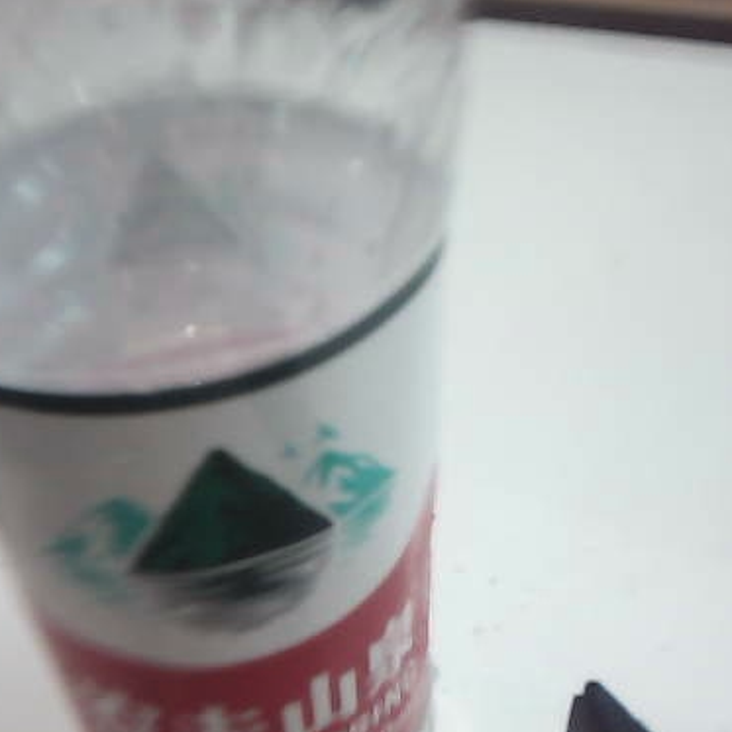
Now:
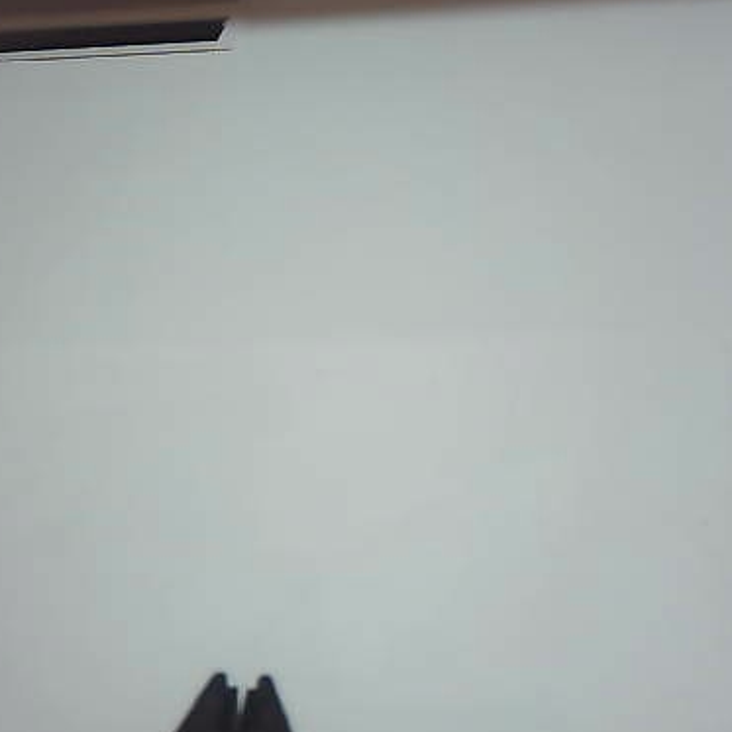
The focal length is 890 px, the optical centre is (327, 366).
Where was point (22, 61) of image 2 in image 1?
[576, 52]
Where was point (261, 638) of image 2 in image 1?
out of view
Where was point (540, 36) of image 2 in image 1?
out of view
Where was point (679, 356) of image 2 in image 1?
out of view
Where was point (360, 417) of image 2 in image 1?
out of view
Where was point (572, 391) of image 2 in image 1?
out of view
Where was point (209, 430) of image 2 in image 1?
out of view
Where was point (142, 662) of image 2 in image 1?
out of view
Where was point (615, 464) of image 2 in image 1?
out of view
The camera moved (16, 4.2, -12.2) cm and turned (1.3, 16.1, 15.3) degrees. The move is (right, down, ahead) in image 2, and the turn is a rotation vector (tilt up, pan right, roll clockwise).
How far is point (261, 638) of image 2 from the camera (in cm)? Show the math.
Match in image 1: out of view, so can't triangulate
Depth ≈ 23.6 cm
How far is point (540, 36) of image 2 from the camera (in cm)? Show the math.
Match in image 1: out of view, so can't triangulate
Depth ≈ 56.6 cm
